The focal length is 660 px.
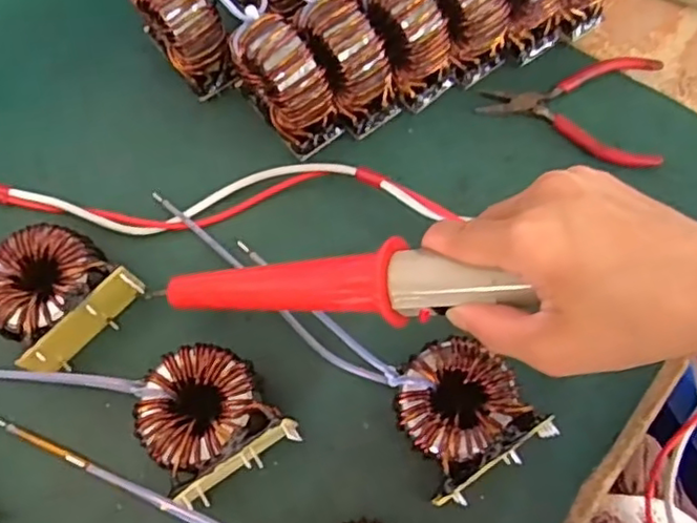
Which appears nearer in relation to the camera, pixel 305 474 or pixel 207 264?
pixel 305 474

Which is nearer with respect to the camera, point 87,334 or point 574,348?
point 574,348

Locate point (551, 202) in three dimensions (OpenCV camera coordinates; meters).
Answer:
(0.076, -0.022, 0.246)

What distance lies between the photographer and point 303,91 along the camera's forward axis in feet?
1.320

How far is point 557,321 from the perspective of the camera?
0.840 feet

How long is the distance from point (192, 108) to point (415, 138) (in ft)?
0.513

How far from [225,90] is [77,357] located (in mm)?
204

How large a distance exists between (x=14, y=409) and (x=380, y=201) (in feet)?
0.825

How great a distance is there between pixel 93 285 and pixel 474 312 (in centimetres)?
22.6

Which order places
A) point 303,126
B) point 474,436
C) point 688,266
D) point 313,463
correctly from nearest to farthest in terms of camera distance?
point 688,266 < point 474,436 < point 313,463 < point 303,126

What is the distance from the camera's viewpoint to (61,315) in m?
0.384

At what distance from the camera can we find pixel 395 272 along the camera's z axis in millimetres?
323

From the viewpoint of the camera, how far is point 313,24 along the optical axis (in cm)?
39.5

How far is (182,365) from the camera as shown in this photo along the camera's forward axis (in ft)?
1.213

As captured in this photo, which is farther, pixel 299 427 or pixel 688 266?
pixel 299 427

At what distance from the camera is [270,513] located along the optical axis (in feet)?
1.225

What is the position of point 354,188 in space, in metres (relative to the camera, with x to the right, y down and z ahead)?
(0.004, -0.046, 0.423)

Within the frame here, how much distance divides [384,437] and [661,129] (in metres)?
0.275

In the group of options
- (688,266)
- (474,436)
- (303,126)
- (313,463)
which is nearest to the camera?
(688,266)

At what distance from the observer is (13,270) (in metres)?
0.396

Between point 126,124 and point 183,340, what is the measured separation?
16.2cm

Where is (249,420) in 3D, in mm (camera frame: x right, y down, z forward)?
(-52, 85, 357)

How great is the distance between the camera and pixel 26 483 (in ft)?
1.268
